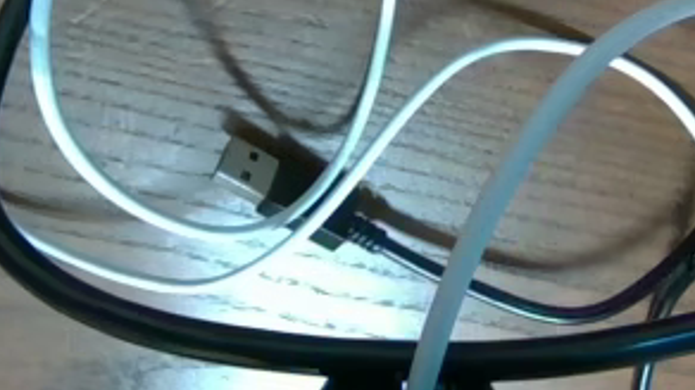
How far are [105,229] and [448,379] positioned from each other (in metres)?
0.125

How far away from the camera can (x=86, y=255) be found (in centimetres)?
19.4

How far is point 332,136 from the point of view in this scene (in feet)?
0.599

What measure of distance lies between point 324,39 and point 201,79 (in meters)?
0.029

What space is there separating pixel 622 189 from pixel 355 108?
70 mm

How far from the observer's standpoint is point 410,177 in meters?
0.187

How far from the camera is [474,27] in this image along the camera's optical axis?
0.172 meters

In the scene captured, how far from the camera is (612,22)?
172 millimetres

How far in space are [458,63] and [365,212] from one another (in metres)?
0.043

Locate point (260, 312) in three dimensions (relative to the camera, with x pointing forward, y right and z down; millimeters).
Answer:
(202, -21, 29)

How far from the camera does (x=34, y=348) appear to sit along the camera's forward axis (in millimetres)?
205

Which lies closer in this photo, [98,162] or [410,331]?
[98,162]

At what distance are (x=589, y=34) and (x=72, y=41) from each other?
0.116m

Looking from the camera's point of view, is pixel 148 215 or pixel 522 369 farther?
pixel 148 215

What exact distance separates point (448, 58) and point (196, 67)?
5.7cm

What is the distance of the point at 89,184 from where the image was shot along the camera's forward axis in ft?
0.612

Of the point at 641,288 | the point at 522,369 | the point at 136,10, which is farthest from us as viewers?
the point at 641,288

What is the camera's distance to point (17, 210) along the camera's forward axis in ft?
0.619

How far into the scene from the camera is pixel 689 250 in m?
0.195

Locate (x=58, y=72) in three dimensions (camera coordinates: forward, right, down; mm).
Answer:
(175, -64, -27)

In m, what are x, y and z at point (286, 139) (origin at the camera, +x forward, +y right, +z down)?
(0.183, -0.014, -0.013)

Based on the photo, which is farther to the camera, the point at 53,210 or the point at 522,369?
the point at 53,210

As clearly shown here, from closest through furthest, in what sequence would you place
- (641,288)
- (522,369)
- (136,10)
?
(522,369) < (136,10) < (641,288)
